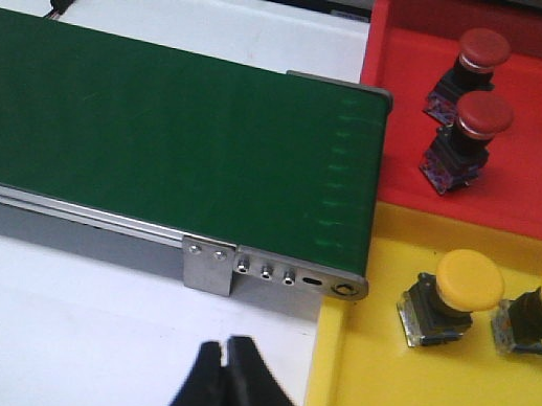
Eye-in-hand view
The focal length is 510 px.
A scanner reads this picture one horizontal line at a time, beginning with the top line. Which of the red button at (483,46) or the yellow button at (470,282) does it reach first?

the red button

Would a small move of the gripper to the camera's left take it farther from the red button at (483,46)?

yes

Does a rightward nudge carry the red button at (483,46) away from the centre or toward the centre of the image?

away from the centre

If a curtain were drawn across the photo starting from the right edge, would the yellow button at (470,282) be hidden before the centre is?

yes

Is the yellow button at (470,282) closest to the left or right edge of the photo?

right

